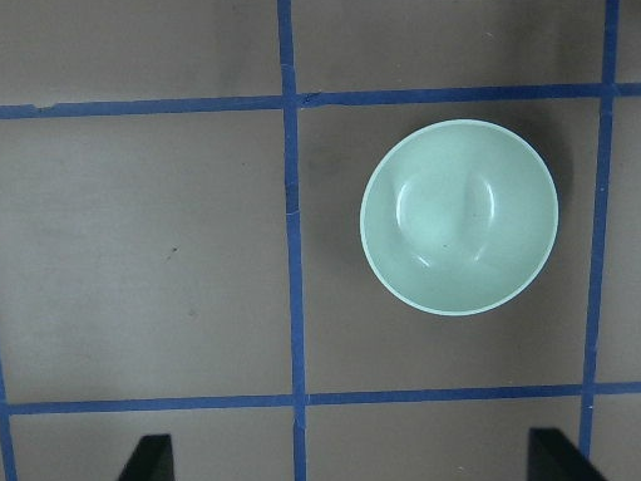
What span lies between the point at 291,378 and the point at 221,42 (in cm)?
26.7

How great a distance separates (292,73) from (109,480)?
0.366 metres

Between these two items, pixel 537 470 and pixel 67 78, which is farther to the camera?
pixel 67 78

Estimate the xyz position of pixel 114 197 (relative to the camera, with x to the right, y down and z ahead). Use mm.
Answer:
(-157, -33, 442)

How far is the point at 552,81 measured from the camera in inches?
17.19

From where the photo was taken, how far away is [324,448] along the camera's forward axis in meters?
0.489

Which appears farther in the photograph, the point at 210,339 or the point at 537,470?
the point at 210,339

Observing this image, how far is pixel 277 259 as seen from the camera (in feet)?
1.496

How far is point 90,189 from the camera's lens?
0.440 meters

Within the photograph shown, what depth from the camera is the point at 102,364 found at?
0.468m

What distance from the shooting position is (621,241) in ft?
1.517

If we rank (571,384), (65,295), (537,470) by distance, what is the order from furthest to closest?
(571,384)
(65,295)
(537,470)

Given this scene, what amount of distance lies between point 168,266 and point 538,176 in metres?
0.279

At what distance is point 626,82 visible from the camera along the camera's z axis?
43.9 centimetres

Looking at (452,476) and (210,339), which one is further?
(452,476)

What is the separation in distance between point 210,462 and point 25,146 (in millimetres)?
293

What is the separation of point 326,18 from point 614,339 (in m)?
0.340

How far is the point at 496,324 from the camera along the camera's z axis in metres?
0.473

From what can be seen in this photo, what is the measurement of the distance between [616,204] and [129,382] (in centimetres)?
41.0

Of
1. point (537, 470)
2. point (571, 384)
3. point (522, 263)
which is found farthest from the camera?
point (571, 384)

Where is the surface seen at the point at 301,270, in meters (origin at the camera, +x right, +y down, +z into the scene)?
(-0.015, 0.024, 0.458)

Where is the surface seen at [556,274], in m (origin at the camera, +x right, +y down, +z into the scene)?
(0.186, 0.027, 0.466)

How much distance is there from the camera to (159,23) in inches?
16.47
